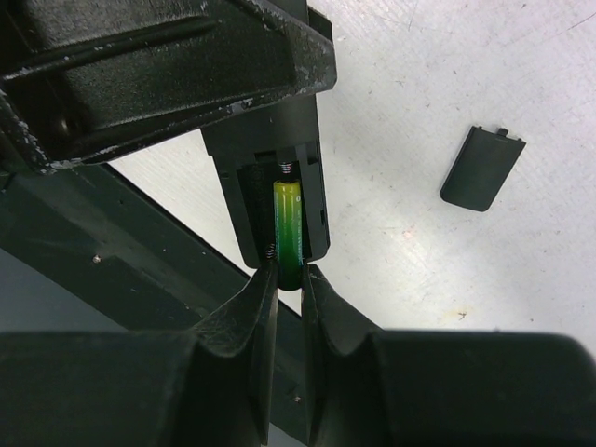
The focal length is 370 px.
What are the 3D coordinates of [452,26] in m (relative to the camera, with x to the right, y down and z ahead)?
(0.095, -0.120, 0.222)

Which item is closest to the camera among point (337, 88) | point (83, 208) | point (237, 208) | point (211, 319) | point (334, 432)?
point (334, 432)

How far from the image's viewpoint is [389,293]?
0.321m

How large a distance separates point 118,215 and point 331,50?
259 millimetres

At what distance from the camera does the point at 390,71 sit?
9.29 inches

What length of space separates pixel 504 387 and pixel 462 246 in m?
0.287

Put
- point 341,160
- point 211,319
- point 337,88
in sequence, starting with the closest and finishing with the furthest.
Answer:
1. point 211,319
2. point 337,88
3. point 341,160

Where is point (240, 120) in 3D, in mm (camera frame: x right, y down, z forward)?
(-17, -32, 114)

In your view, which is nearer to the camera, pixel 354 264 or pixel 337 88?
pixel 337 88

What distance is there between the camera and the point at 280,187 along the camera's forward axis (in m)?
0.131

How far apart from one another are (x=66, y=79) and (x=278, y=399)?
377mm

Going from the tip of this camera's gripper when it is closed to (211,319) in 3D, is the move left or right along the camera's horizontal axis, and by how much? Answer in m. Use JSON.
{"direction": "left", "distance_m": 0.017}

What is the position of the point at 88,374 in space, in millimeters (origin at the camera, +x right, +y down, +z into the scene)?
(-18, 13, 32)

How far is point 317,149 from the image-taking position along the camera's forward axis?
12.6 cm

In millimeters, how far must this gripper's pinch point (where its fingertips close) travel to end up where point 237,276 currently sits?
183

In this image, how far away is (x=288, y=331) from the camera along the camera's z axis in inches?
13.69

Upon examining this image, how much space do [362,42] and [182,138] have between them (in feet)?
0.460

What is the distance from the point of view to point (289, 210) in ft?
0.437

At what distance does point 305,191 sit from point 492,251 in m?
0.226

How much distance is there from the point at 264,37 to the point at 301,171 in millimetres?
47

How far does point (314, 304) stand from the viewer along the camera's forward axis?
9.6 centimetres

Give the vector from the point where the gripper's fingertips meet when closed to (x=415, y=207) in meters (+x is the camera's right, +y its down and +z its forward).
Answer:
(0.094, -0.030, 0.131)

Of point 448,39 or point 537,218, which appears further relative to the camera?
point 537,218

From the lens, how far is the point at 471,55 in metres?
0.229

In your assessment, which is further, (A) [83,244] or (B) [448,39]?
(A) [83,244]

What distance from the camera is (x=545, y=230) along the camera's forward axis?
0.282 metres

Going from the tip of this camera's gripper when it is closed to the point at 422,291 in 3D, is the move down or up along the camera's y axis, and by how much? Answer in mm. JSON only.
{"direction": "down", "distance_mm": 41}
